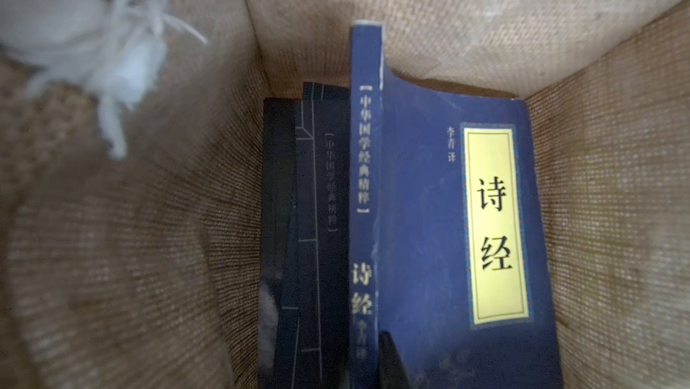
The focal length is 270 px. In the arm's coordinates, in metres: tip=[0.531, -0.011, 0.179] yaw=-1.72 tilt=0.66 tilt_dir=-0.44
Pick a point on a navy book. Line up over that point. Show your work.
Navy book: at (449, 275)
Spot straight below the gripper: (364, 343)
Offset right in the image ~ 0.045 m
Offset up in the image ~ 0.019 m
Image right, in the arm's axes = (cos(yaw), sin(yaw)) = (cos(-1.72), sin(-1.72)) = (-0.149, -0.989)
Image up, in the arm's axes = (-sin(yaw), cos(yaw)) = (0.989, -0.149)
Move = offset right * image right + offset up * image up = 0.045 * (-0.149, -0.989) + 0.019 * (0.989, -0.149) = (0.012, -0.047) m
New position = tip + move = (0.531, -0.011) + (0.012, -0.047) = (0.543, -0.058) m
Distance to move = sqrt(0.012**2 + (-0.047)**2) = 0.049 m
Lined up before the move (within 0.02 m)? 0.049 >= 0.02, so no
